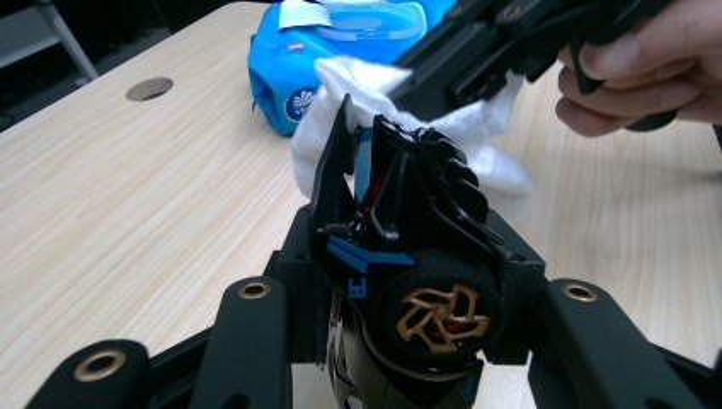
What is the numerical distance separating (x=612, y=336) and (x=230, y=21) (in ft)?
1.91

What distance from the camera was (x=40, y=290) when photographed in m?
0.23

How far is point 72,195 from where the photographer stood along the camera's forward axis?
289 millimetres

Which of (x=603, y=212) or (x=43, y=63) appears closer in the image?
(x=603, y=212)

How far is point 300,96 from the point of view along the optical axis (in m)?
0.28

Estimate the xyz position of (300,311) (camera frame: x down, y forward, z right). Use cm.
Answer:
(2.2, 7.7, -1.2)

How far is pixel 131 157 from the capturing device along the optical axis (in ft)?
1.04

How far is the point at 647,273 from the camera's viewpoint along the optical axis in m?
0.21

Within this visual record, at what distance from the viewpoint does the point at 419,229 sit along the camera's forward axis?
0.07 metres

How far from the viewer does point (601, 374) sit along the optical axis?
0.165ft

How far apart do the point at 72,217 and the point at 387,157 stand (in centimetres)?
29.3

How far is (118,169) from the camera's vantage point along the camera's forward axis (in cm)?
30.6

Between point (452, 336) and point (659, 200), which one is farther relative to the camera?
point (659, 200)

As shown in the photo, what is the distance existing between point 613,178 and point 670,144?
0.07 m

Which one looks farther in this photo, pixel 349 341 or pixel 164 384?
pixel 349 341

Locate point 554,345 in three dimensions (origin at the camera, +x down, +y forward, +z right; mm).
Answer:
(25, 64, 34)

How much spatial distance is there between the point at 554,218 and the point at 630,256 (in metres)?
0.05

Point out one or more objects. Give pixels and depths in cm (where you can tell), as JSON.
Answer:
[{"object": "wipe", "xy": [358, 87]}, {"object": "black toy car", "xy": [409, 247], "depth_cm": 7.4}]
